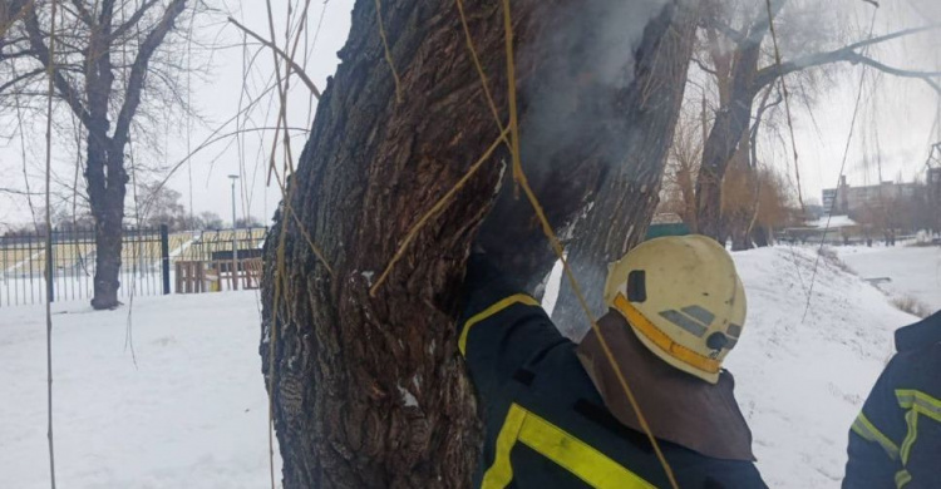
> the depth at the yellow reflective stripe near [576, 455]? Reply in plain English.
I'd say 1.79 m.
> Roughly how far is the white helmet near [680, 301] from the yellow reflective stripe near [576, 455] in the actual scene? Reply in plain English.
Around 0.34 m.
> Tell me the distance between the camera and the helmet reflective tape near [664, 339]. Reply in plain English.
About 1.80 m.
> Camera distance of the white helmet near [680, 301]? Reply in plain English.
I'd say 1.80 m.
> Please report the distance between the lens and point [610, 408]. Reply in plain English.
Point [610, 408] sits about 1.75 m away.
